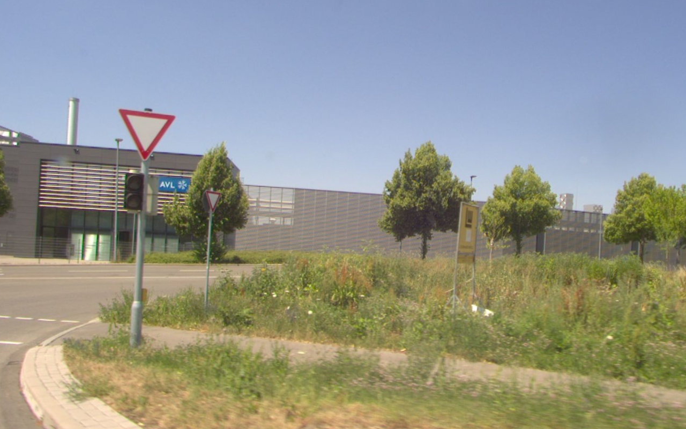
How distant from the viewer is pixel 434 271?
75.1ft

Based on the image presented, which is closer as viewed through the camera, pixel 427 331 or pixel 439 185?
pixel 427 331

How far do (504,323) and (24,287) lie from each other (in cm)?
1921

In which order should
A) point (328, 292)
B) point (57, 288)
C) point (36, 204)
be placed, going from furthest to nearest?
point (36, 204) → point (57, 288) → point (328, 292)

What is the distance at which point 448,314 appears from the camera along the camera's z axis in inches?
512

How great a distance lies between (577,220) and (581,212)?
3.42ft

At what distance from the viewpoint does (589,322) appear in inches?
419

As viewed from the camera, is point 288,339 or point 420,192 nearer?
point 288,339

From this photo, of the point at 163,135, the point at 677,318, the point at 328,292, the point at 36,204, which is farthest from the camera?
the point at 36,204

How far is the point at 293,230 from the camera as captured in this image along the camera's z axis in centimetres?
6063

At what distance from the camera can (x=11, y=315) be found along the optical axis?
1400 centimetres

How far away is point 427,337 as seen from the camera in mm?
11030

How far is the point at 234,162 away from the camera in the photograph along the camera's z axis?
40.3 meters

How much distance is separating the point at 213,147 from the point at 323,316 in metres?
30.4

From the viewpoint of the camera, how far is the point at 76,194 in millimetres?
58633

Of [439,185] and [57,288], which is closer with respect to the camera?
[57,288]

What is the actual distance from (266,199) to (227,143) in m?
20.6

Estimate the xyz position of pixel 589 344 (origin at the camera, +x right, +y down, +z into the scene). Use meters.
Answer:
(4.53, 2.28, 9.23)

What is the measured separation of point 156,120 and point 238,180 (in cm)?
3272

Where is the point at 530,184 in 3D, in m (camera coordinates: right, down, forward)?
(17.65, -2.68, 48.23)

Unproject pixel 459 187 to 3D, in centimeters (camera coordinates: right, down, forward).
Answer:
(986, -217, 4372)

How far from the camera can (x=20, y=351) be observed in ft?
28.0

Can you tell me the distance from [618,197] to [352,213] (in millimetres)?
29363
